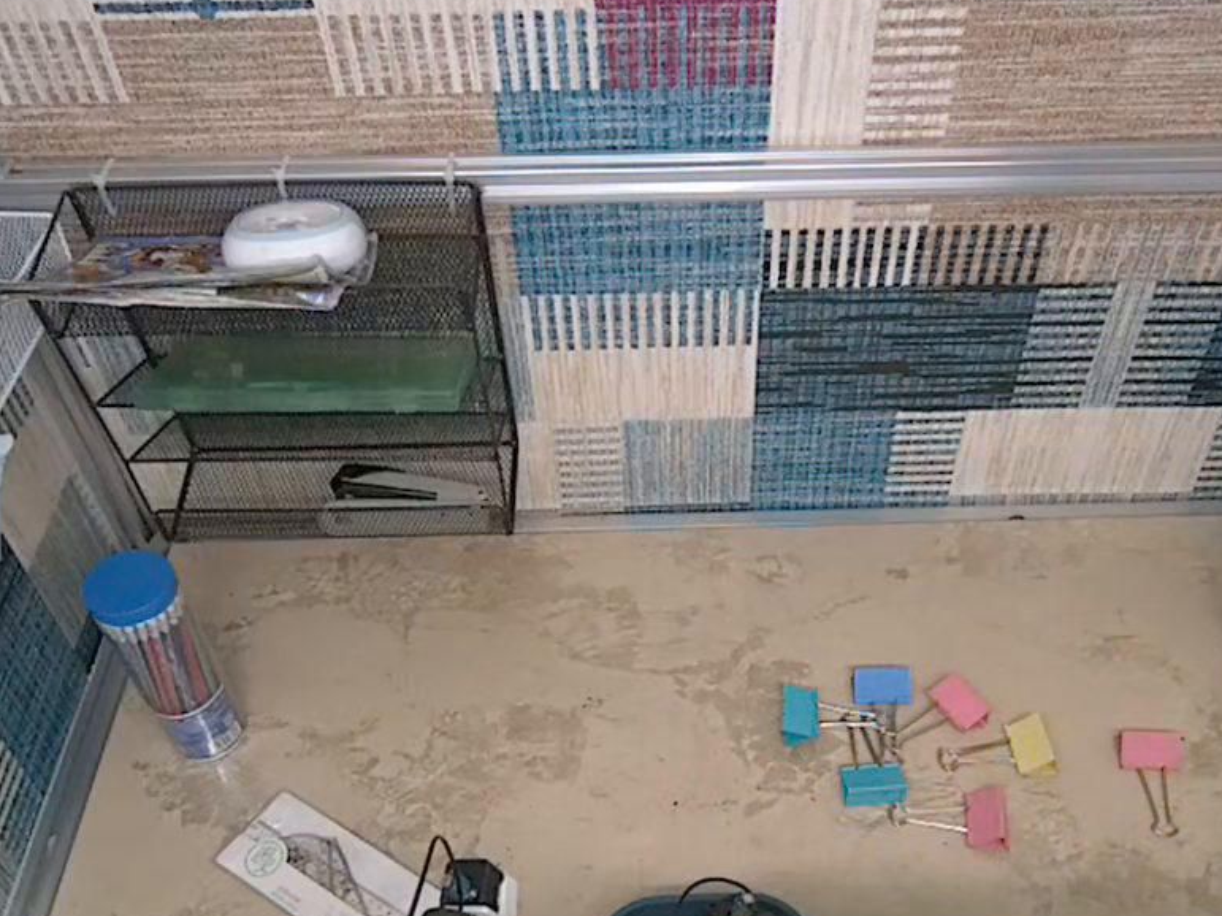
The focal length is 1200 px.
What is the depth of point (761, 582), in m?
1.185
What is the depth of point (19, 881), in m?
1.036
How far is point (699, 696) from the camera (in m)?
1.092
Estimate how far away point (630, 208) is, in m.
1.005
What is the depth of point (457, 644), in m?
1.146
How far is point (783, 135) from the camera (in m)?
0.952
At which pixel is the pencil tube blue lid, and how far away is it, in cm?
(132, 596), 90.7 cm
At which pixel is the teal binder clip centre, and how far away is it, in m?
(858, 788), 1.019 m
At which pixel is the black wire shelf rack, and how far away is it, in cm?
(287, 355), 108.5 cm
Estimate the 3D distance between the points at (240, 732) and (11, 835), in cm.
20.9
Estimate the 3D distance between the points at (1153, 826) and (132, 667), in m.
0.839
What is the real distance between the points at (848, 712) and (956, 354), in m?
0.354
